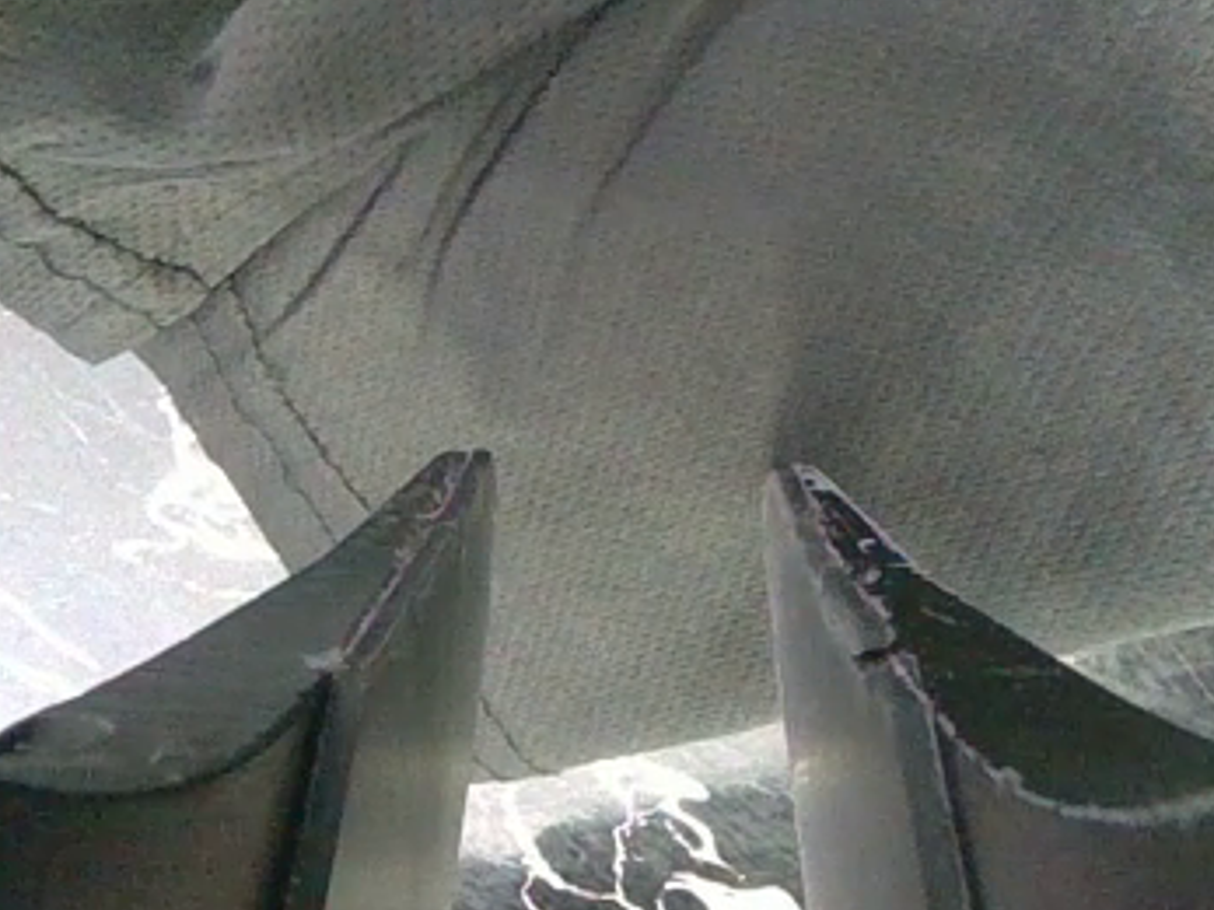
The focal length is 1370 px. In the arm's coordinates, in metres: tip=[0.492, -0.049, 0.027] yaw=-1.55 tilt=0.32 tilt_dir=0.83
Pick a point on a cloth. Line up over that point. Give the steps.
Cloth: at (1040, 1)
Spot straight below the gripper: (649, 431)
Gap right in the image ≈ 0.033 m
Gap up in the image ≈ 0.058 m
Image right, in the arm's axes = (cos(yaw), sin(yaw)) = (cos(-1.55), sin(-1.55)) = (0.021, -1.000)
Image up, in the arm's axes = (-sin(yaw), cos(yaw)) = (1.000, 0.021)
Move = gap right * image right + gap up * image up = 0.033 * (0.021, -1.000) + 0.058 * (1.000, 0.021) = (0.059, -0.032) m
Goal = tip + move = (0.492, -0.049) + (0.059, -0.032) = (0.551, -0.081) m
Distance to move = sqrt(0.059^2 + (-0.032)^2) = 0.067 m
Already lined up (within 0.02 m)? 0.067 >= 0.02, so no
